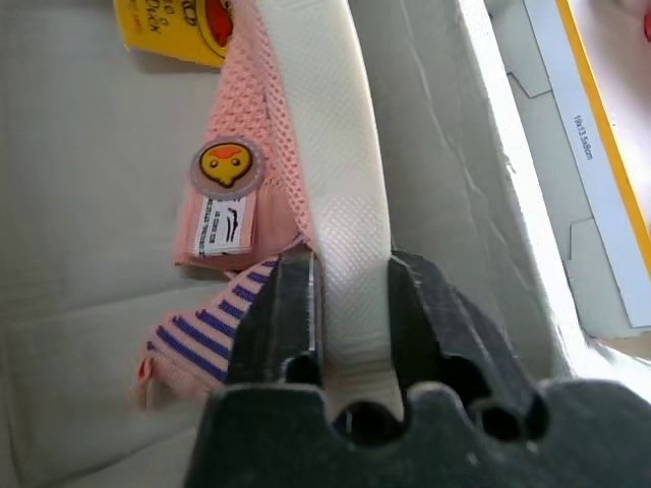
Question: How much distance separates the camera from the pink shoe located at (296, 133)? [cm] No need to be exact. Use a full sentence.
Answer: In camera coordinates, the pink shoe located at (296, 133) has a depth of 9 centimeters.

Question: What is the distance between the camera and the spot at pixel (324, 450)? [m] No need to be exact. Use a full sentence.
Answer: The distance from the camera to the spot at pixel (324, 450) is 0.05 meters.

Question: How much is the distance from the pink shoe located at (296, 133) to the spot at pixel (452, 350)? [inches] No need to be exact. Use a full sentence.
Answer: The distance from the pink shoe located at (296, 133) to the spot at pixel (452, 350) is 2 inches.

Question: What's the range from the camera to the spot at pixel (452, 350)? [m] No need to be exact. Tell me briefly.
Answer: The spot at pixel (452, 350) sits 0.07 meters from the camera.

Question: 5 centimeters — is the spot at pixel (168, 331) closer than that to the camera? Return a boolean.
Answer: false

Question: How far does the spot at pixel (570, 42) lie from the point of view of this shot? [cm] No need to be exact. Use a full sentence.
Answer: The z-distance from the camera to the spot at pixel (570, 42) is 20 centimeters.

